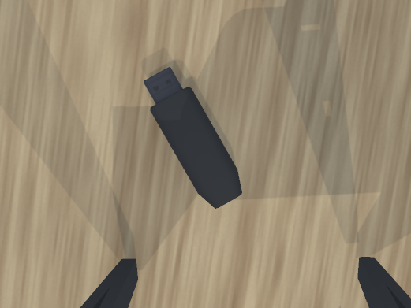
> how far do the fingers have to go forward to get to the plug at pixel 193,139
5 mm.
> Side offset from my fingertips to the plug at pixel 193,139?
Left 14 mm.
